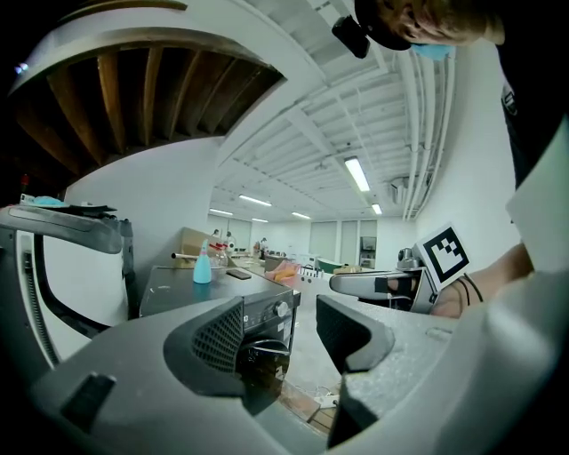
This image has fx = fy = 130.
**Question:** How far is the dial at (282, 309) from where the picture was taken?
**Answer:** The dial at (282, 309) sits 0.52 m from the camera.

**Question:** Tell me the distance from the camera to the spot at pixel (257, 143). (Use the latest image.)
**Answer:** The spot at pixel (257, 143) has a depth from the camera of 2.03 m.

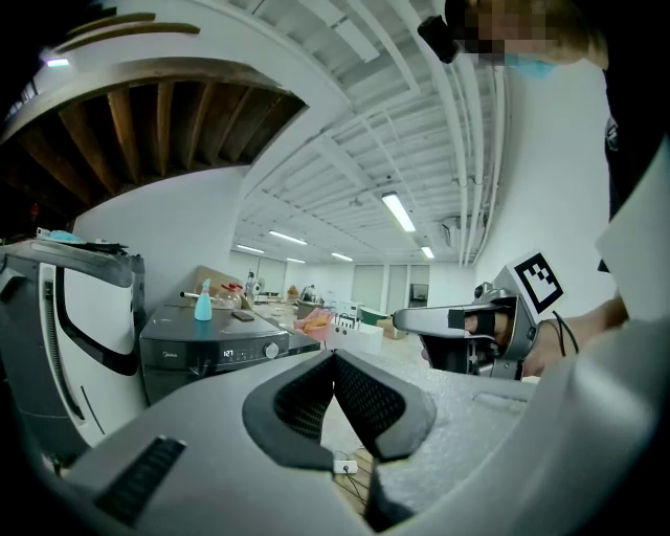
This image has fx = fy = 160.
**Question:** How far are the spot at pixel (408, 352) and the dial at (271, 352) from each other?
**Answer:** The spot at pixel (408, 352) and the dial at (271, 352) are 3.71 m apart.

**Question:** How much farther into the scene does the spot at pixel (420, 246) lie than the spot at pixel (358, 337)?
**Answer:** Along the viewing axis, the spot at pixel (420, 246) lies beyond the spot at pixel (358, 337) by 1.08 m.

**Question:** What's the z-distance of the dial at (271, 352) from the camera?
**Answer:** The z-distance from the camera to the dial at (271, 352) is 0.61 m.

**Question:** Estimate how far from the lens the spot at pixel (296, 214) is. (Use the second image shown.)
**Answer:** The camera is separated from the spot at pixel (296, 214) by 3.34 m.

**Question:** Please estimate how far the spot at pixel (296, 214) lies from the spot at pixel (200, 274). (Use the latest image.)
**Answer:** distance from the spot at pixel (296, 214) to the spot at pixel (200, 274) is roughly 2.40 m

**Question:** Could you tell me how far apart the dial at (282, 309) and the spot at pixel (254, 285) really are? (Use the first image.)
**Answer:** From the dial at (282, 309) to the spot at pixel (254, 285) it is 0.18 m.

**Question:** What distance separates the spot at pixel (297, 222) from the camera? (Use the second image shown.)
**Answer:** The spot at pixel (297, 222) has a depth from the camera of 4.00 m.

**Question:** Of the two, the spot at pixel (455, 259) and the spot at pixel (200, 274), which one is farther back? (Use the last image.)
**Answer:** Of the spot at pixel (455, 259) and the spot at pixel (200, 274), the one with the larger depth is the spot at pixel (455, 259).

